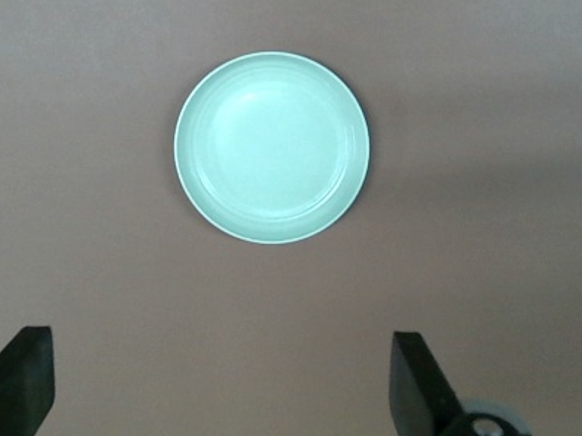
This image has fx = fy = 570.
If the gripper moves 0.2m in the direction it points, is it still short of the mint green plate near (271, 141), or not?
Yes

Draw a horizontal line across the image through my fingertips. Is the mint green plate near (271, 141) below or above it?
In the image, the mint green plate near (271, 141) is above the fingertips.

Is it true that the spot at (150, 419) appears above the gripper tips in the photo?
No.

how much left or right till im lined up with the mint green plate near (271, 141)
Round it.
Approximately 2cm right.

